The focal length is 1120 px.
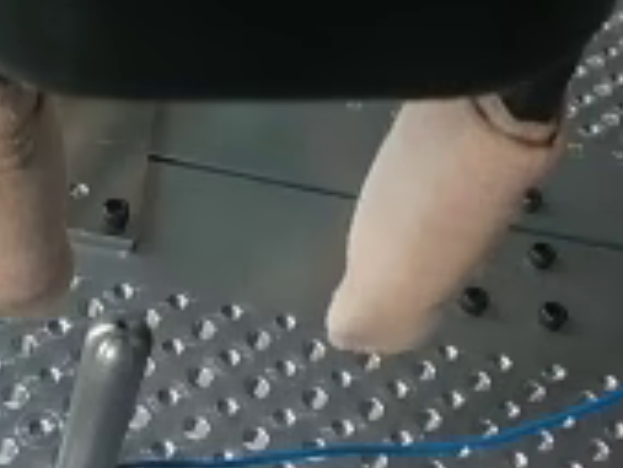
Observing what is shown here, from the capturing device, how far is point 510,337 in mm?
433

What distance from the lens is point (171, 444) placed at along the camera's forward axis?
362 mm

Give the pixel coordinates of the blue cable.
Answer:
[499,432]

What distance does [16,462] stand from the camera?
0.341 meters

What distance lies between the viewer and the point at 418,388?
40.4cm

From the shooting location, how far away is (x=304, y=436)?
37.8 centimetres

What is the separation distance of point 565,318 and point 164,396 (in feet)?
0.530

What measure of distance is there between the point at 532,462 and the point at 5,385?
0.180 metres

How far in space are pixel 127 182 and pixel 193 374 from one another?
0.084 metres

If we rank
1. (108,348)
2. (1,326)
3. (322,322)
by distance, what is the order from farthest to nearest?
(322,322) > (1,326) > (108,348)

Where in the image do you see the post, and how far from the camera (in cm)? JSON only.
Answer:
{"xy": [82, 462], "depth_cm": 21.5}

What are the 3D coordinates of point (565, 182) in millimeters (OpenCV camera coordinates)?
(107, -22, 499)

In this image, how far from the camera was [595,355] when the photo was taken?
1.439ft

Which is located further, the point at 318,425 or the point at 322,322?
the point at 322,322

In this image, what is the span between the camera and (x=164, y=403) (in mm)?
371

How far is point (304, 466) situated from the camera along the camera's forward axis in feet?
1.217

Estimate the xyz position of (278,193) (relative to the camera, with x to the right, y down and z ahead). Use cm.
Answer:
(-1.3, -1.6, 44.8)

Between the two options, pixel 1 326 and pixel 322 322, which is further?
pixel 322 322

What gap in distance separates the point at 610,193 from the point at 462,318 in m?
0.111
